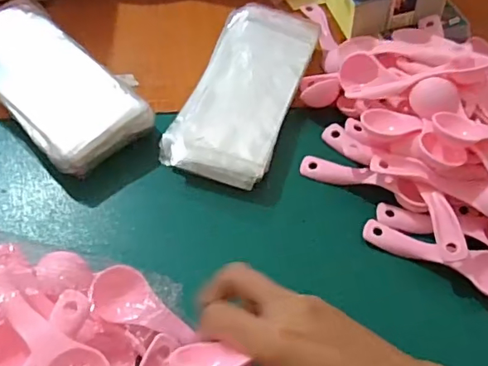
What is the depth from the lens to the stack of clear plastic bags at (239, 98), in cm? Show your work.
Edge pixels: (272, 8), (205, 178)
Physical size across the view ≈ 16.3 cm
Apparent size = √((272 - 205)² + (178 - 8)²) = 183 px
Focal length ≈ 530 px
Depth = focal length · physical size / apparent size = 530 · 16.3 / 183 = 47.2 cm
